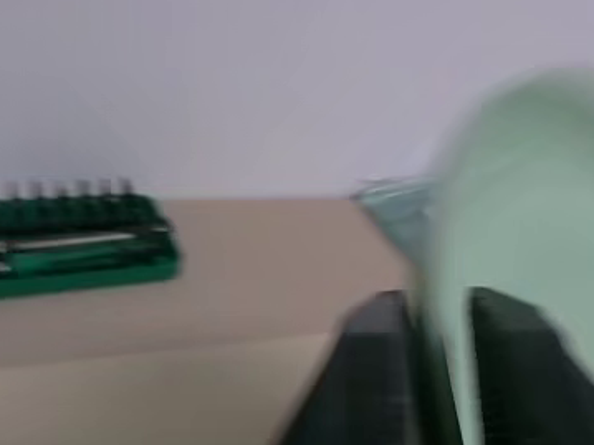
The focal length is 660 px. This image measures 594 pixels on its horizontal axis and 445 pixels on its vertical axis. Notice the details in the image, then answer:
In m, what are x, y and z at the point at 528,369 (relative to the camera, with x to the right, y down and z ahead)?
(0.026, 0.016, 0.069)

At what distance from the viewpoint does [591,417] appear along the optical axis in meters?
0.064

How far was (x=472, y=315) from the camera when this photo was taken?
82 millimetres

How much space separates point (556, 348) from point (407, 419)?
0.021m

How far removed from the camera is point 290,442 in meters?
0.068

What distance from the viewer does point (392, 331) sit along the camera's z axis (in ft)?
0.258

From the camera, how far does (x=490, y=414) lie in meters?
0.068

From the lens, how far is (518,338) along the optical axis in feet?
0.241

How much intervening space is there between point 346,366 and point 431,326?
0.018 m

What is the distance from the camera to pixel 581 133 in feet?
0.539

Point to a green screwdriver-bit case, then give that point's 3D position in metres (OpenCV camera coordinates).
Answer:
(53, 245), at (-0.155, 0.016, 0.439)

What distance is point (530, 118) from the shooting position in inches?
5.96

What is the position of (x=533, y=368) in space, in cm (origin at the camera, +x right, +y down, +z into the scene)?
(2.6, 1.6, 6.9)
